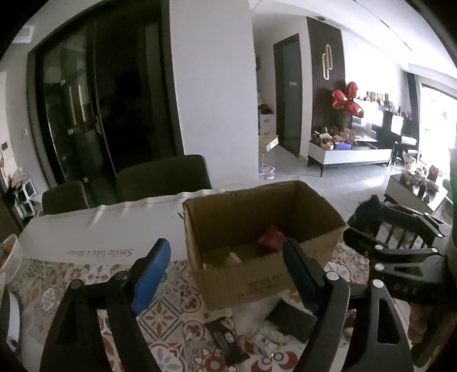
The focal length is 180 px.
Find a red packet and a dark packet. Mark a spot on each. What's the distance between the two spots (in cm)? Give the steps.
Red packet: at (272, 238), depth ≈ 34.9 cm
Dark packet: at (291, 317), depth ≈ 22.9 cm
Difference in the image plane ≈ 11.6 cm
Depth difference = 34.9 - 22.9 = 12.0 cm
Straight-line distance = √(difference in the image plane² + depth difference²) = √(11.6² + 12.0²) = 16.7 cm
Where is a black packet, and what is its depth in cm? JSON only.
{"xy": [225, 337], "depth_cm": 21.4}
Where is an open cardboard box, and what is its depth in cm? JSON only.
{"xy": [256, 283], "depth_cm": 22.8}
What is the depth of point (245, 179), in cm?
154.9
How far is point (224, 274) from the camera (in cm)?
19.3
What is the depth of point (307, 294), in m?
0.072
